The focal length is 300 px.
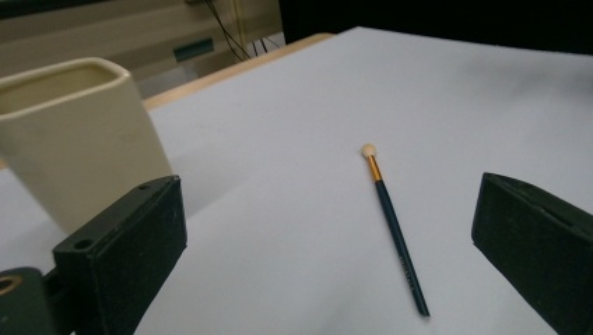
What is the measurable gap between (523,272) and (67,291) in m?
0.10

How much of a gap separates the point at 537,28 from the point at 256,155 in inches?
37.84

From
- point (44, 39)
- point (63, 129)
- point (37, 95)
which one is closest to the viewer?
point (63, 129)

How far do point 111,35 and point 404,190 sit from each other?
4.616 ft

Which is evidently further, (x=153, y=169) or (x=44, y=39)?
(x=44, y=39)

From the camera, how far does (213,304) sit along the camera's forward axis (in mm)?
181

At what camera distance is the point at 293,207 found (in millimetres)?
240

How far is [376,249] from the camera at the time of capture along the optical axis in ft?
0.67

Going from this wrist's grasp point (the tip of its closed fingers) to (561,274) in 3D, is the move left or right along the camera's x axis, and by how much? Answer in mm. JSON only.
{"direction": "right", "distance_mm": 49}

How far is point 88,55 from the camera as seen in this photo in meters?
1.20

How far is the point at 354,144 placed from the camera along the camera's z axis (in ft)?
0.99

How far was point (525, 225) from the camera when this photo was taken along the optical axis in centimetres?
7.5

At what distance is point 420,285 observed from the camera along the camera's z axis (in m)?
0.18

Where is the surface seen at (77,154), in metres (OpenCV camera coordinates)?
(-0.137, -0.008, 0.188)

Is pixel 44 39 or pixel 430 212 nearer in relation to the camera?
pixel 430 212

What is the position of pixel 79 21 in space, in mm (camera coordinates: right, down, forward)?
(-821, -552, 1134)

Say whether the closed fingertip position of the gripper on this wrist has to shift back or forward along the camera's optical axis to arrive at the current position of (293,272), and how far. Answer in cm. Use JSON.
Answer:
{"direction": "forward", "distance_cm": 8.0}

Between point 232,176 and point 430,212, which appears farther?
point 232,176

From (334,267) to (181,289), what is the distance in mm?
98

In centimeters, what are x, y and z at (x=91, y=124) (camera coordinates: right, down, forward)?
(-12.8, -2.7, 18.7)

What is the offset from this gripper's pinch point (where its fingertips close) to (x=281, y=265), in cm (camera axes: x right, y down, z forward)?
(-2.0, 5.7, 8.5)

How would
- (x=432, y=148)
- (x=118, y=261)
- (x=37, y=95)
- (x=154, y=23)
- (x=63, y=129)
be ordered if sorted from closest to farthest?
(x=118, y=261), (x=63, y=129), (x=37, y=95), (x=432, y=148), (x=154, y=23)

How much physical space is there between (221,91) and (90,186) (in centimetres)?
26.8

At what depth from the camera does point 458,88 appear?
38.2cm

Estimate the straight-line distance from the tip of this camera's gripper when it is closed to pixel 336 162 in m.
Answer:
0.17

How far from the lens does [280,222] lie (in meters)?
0.23

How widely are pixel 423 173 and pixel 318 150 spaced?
9.9 centimetres
